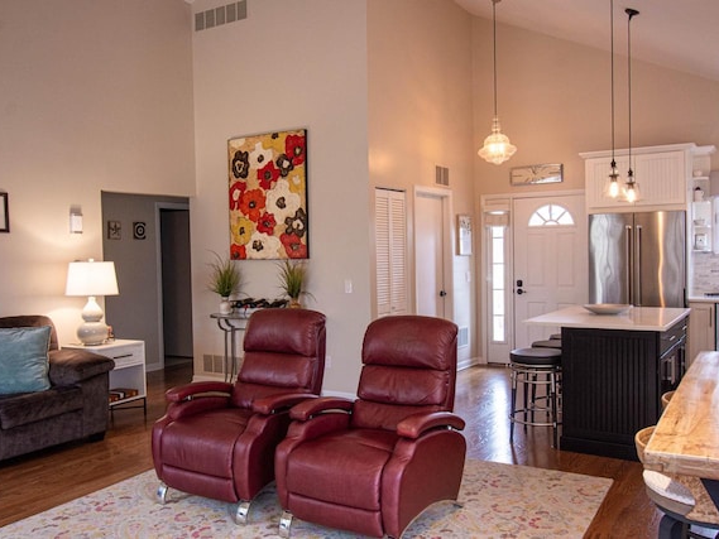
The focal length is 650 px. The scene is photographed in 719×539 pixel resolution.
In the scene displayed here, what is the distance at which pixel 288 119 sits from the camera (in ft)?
21.7

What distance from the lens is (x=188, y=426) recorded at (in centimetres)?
375

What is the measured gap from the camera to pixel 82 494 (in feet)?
13.1

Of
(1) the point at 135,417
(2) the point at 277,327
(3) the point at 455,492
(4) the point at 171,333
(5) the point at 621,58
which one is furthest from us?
(4) the point at 171,333

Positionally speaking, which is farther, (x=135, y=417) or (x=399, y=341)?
(x=135, y=417)

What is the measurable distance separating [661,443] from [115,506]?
10.1ft

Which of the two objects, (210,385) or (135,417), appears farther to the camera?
(135,417)

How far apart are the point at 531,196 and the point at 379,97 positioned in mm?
2599

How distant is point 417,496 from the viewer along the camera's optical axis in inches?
127

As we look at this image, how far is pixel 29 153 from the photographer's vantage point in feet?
18.7

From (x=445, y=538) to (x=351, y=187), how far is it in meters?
3.66

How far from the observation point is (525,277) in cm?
797

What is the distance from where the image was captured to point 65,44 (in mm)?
5994

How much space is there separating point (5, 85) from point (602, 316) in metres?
5.27

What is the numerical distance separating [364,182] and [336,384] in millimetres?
1980

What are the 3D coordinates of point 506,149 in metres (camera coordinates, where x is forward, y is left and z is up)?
(5.70, -1.29, 1.06)

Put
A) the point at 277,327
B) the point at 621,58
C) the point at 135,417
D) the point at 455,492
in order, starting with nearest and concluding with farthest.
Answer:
the point at 455,492, the point at 277,327, the point at 135,417, the point at 621,58

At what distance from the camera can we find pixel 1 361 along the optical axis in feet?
15.5

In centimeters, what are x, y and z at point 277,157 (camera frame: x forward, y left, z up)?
(667, 84, 115)

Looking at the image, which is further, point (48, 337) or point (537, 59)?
point (537, 59)

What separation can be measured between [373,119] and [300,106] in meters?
0.85

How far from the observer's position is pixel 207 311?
7312 millimetres

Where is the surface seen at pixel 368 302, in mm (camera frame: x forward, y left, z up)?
(6136, -84, -310)
